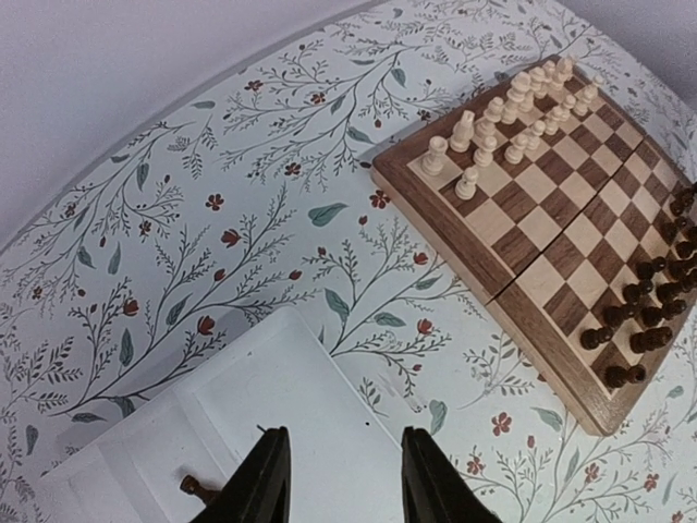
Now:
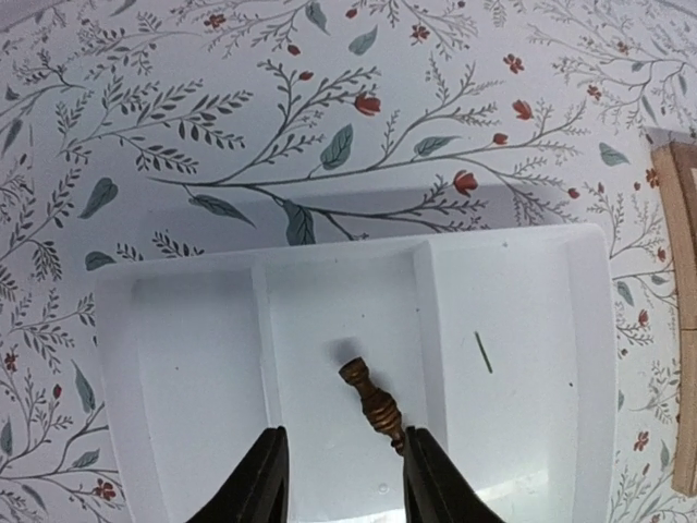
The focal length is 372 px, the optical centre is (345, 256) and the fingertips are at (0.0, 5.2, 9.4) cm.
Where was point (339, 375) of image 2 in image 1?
[183, 491]
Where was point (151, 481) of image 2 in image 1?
out of view
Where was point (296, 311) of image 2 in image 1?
[148, 461]
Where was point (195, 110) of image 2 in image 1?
[51, 362]
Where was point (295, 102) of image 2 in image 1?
[95, 330]
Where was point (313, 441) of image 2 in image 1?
out of view
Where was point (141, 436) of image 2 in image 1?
out of view
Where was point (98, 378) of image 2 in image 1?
out of view
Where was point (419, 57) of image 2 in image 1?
[149, 248]
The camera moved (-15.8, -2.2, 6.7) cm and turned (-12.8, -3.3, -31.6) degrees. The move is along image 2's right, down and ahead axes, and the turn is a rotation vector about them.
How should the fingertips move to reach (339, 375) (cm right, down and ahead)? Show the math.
Same point in image 1: (183, 491)
Lens distortion: too large to triangulate
Depth ≈ 17.5 cm
Right of the camera ≈ -0.3 cm
Down from the camera ≈ 5.8 cm
From the fingertips = (right, down, depth) - fingertips = (-0.3, 5.8, 17.5) - (0.0, 5.2, 9.4) = (-0.3, 0.6, 8.1) cm
Between the fingers? no
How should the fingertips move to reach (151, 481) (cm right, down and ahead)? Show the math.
Same point in image 1: out of view, so can't triangulate
Depth ≈ 16.3 cm
Right of the camera ≈ -10.9 cm
Down from the camera ≈ 12.6 cm
From the fingertips = (right, down, depth) - fingertips = (-10.9, 12.6, 16.3) - (0.0, 5.2, 9.4) = (-10.9, 7.4, 6.9) cm
Between the fingers? no
